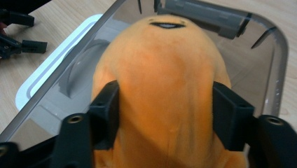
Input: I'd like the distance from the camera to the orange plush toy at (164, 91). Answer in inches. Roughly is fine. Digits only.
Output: 4
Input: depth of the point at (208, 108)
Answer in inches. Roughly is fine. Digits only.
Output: 4
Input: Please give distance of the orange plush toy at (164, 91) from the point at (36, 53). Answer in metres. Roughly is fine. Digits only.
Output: 0.33
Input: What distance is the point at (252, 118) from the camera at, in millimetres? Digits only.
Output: 70
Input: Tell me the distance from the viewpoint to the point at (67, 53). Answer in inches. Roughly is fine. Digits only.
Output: 12
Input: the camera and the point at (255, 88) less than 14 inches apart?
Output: Yes
